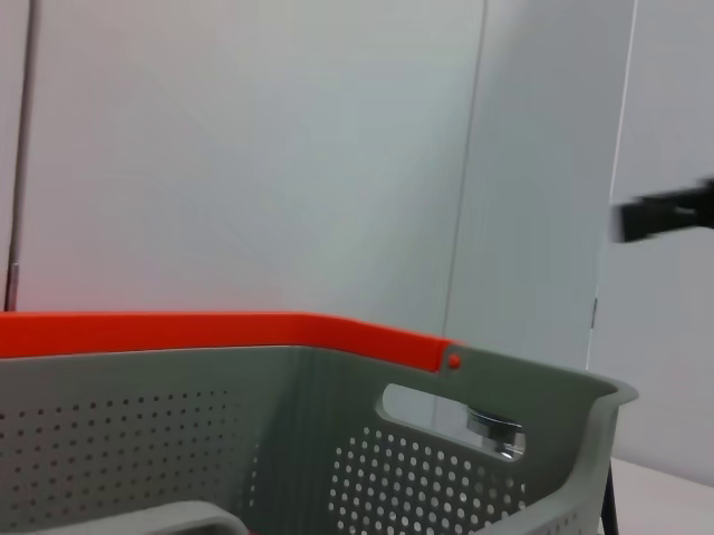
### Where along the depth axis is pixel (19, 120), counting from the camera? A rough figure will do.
37 cm

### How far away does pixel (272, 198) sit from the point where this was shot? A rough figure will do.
50 cm

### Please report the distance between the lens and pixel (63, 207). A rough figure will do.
39 cm

